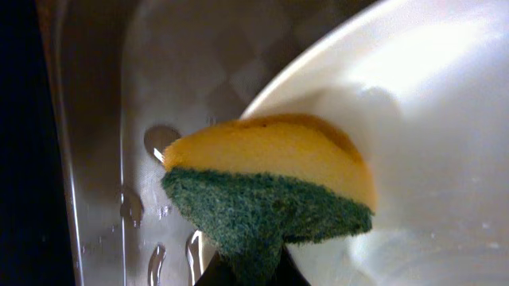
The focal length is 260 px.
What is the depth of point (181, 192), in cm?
7.2
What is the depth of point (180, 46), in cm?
8.5
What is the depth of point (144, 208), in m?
0.11
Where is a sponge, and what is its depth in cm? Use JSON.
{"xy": [267, 179], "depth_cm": 7.0}
